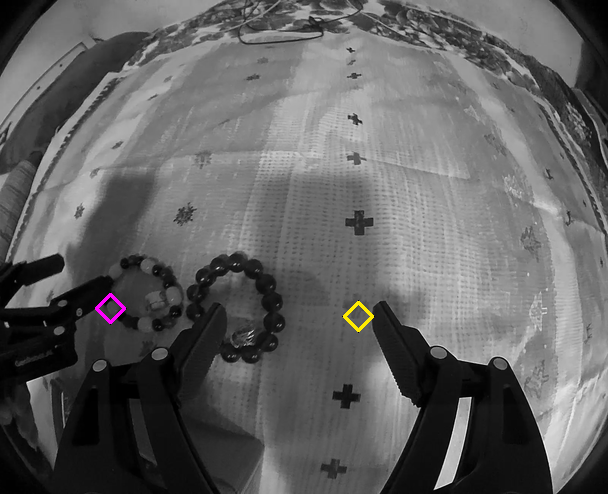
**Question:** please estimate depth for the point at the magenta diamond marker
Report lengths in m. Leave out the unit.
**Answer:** 0.142

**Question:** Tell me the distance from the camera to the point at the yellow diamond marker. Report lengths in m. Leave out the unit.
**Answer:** 0.139

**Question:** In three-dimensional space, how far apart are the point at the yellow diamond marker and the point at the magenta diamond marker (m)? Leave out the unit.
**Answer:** 0.196

